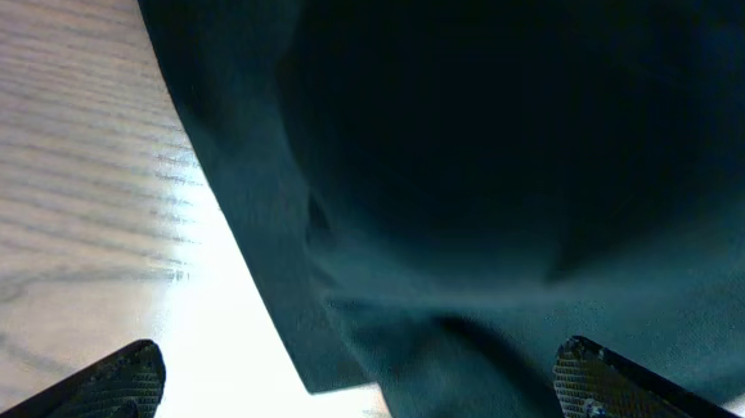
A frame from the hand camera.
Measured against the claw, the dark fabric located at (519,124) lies right.
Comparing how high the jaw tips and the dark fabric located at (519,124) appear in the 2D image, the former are lower.
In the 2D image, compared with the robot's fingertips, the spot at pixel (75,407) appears lower.
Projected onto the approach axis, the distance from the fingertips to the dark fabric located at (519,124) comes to 2.5 in.
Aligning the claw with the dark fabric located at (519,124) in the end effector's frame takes 2.1 in right and 1.5 in up.
